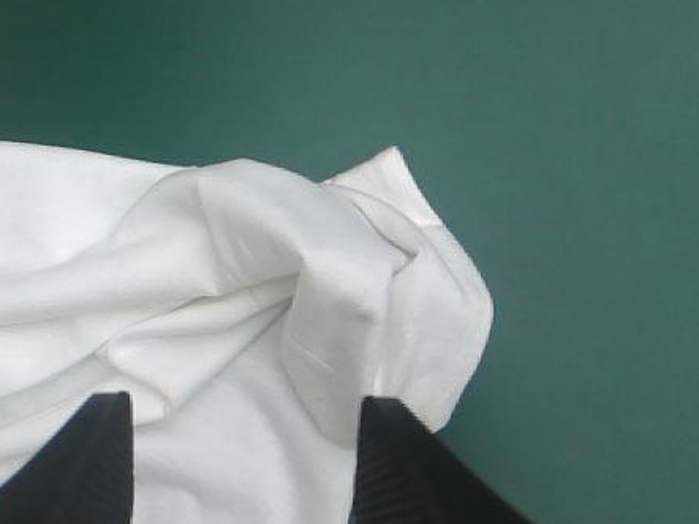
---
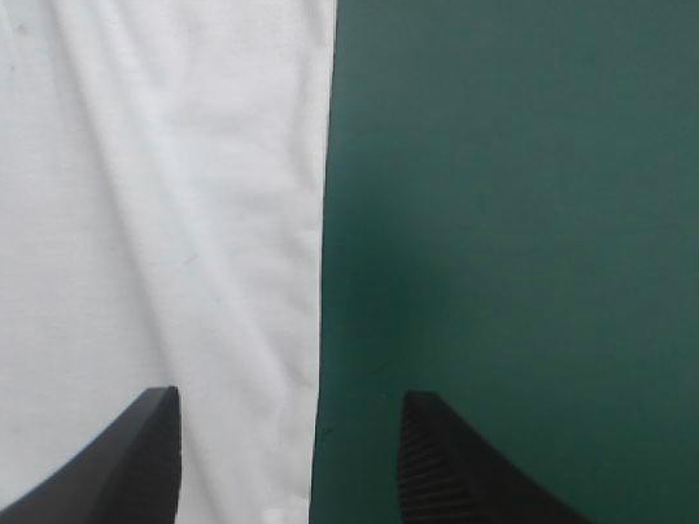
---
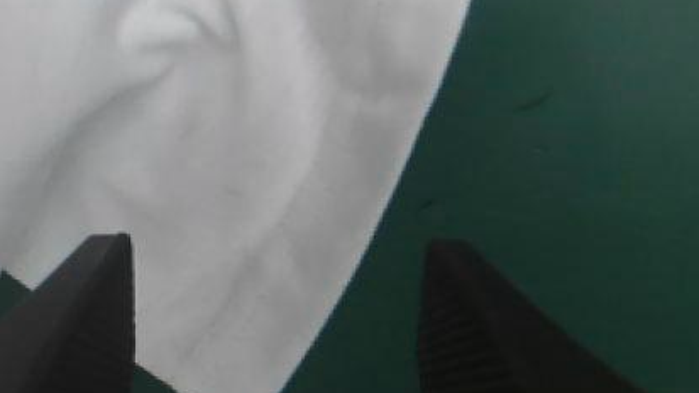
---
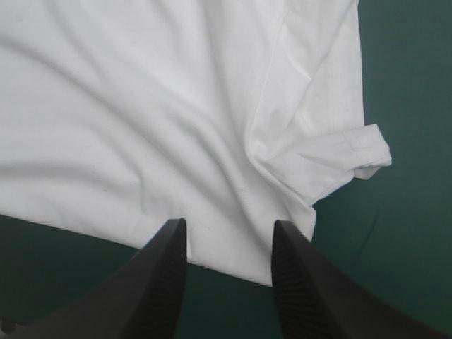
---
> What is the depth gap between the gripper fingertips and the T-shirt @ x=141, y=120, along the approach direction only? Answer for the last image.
0.170 meters
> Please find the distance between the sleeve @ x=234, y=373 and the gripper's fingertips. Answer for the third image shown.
0.081 meters
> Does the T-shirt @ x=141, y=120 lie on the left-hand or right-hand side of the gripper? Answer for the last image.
left
